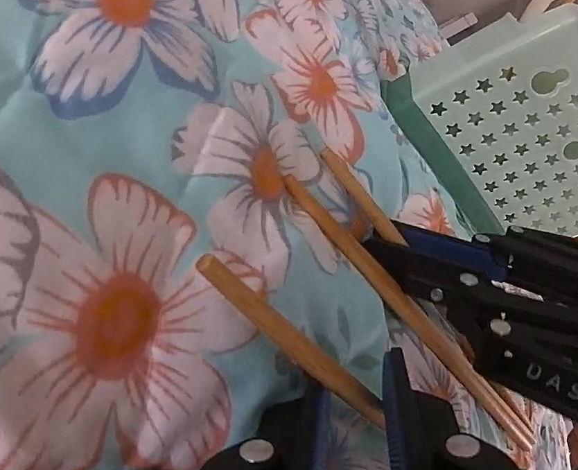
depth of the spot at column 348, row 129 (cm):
17
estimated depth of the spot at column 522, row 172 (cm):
26
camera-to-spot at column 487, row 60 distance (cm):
21
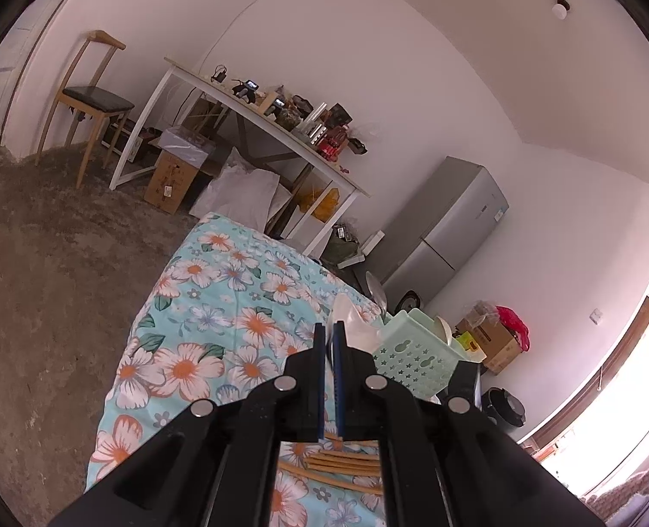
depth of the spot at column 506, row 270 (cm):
191
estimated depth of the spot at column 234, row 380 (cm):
22
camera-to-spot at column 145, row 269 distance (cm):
86
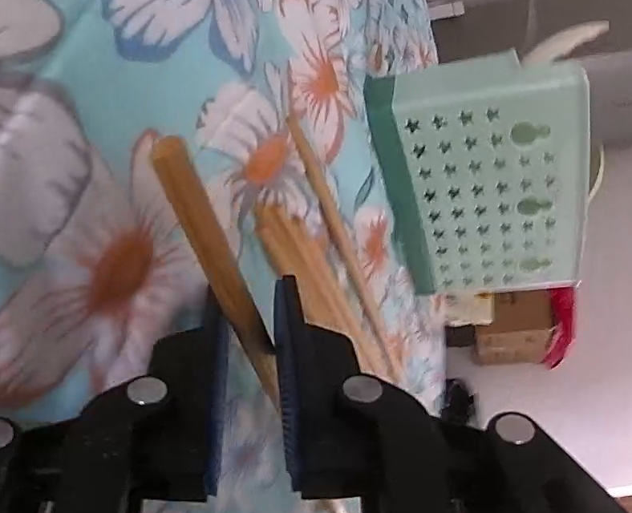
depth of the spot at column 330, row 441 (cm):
8
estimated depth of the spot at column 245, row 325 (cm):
12
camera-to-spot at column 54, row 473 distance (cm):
6
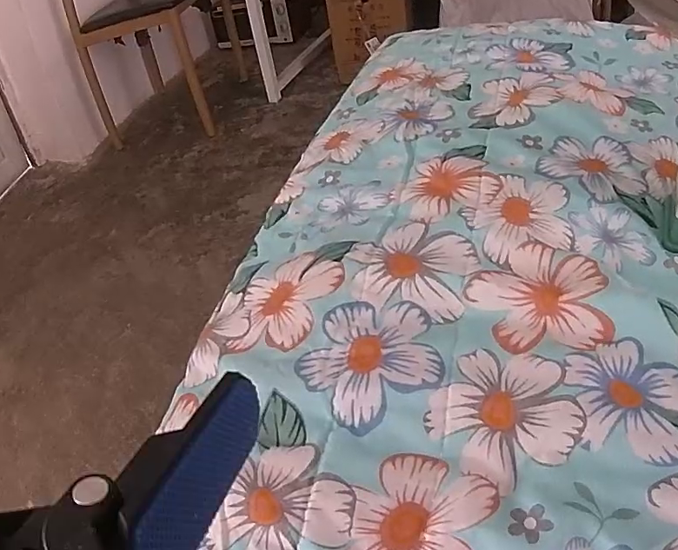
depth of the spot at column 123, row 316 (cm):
103
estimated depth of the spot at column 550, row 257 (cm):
26
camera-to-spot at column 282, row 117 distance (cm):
145
